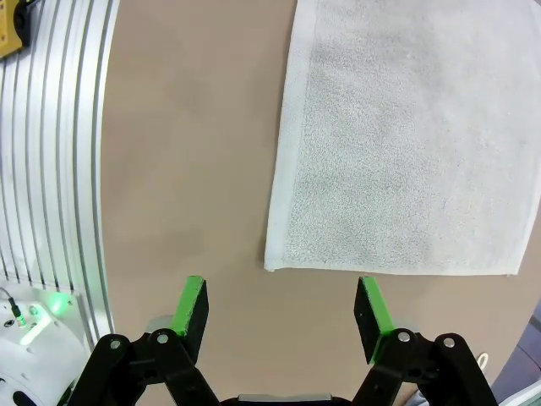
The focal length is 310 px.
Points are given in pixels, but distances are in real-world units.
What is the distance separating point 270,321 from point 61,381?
0.370 meters

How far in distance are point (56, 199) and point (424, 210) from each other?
0.458 metres

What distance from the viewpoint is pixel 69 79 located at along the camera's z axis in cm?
31.6

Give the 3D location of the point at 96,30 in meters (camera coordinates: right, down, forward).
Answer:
(-0.228, -0.232, 0.302)

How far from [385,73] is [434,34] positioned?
0.070 metres

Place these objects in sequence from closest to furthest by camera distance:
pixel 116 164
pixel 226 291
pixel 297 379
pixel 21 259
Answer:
pixel 116 164 → pixel 226 291 → pixel 297 379 → pixel 21 259

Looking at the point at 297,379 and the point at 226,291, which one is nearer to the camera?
the point at 226,291

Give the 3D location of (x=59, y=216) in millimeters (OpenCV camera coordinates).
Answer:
(-304, 11, 365)

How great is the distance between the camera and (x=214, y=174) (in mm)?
235

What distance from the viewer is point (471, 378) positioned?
6.9cm

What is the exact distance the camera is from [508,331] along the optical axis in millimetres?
347

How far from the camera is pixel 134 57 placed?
0.201 meters

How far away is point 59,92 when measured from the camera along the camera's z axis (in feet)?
1.049

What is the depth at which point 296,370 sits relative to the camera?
30.3cm

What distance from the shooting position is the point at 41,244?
1.218ft

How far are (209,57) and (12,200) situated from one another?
0.390 metres

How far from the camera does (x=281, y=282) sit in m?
0.268

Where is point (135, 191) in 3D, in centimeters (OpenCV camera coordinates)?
(-11.1, -1.5, 23.2)

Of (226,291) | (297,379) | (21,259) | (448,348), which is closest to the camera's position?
(448,348)

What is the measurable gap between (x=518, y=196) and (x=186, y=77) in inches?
14.52

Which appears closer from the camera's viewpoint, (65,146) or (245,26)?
(245,26)

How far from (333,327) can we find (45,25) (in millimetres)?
537

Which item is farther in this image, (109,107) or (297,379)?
(297,379)
